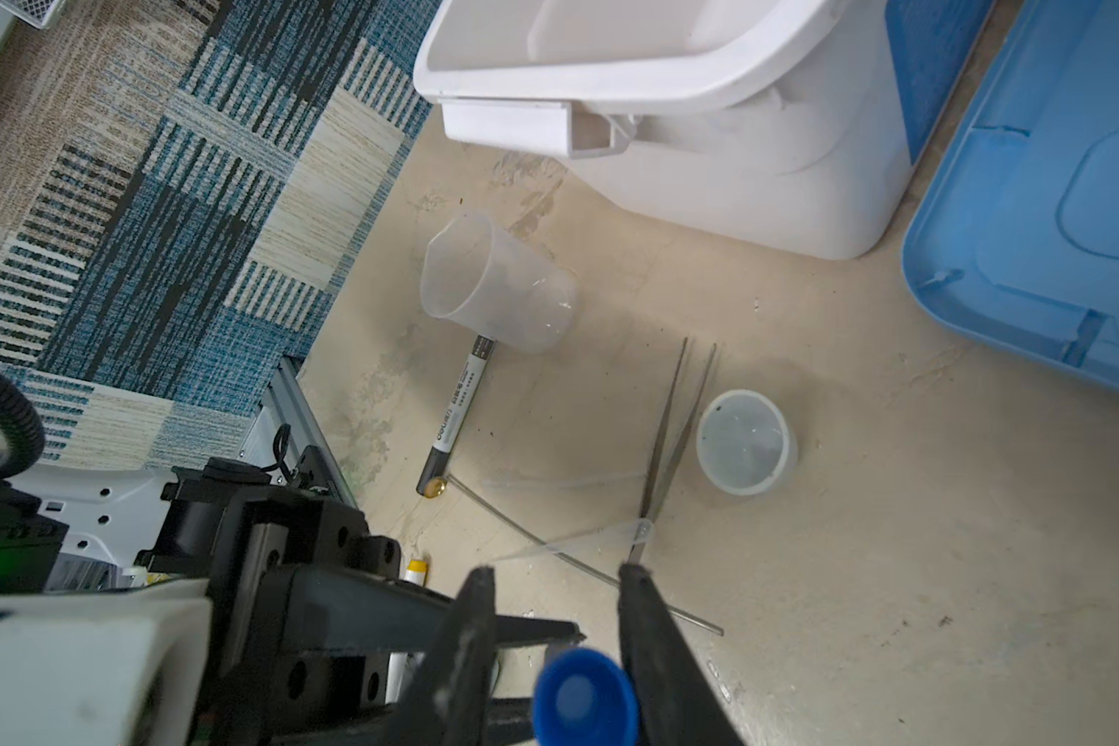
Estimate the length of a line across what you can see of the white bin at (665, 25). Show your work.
True span ≈ 26.9 cm
Edge pixels: (415, 69), (959, 69)
Apparent span = 959 - 415 = 544 px
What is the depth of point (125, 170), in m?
0.582
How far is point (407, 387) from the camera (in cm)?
50.2
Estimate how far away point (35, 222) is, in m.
0.551
